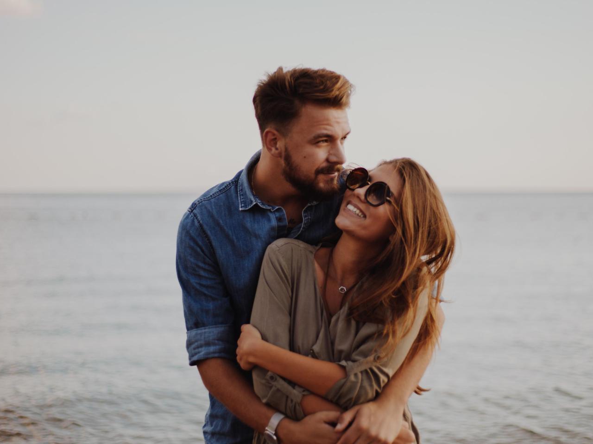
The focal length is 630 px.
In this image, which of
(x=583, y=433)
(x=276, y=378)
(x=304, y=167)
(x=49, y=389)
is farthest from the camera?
(x=49, y=389)

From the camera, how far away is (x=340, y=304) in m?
2.43

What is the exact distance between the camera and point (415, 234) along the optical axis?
7.96ft

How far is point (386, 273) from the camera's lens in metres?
2.41

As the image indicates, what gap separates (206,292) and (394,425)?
0.88 m

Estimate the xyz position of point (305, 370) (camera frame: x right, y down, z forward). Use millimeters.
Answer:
(30, 516, 2190)

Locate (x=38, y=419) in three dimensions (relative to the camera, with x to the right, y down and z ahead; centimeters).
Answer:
(-263, 202, 655)

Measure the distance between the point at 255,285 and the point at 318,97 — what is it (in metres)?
0.84

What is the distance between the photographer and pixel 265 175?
2.75 meters

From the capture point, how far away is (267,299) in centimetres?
233

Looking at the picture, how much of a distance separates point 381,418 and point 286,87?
144 centimetres

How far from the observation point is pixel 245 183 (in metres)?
2.66

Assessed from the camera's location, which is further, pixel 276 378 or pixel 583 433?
pixel 583 433

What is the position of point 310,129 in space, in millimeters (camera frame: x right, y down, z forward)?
(61, -398, 2697)

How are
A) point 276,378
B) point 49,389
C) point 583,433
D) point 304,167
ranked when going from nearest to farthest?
1. point 276,378
2. point 304,167
3. point 583,433
4. point 49,389

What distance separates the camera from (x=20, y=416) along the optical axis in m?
6.59

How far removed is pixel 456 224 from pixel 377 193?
143 feet

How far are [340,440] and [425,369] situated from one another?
485 millimetres

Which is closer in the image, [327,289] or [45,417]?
[327,289]

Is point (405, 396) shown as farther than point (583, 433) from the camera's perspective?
No

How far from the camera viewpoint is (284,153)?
107 inches

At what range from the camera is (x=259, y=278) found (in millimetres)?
2452

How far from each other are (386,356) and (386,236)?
51cm
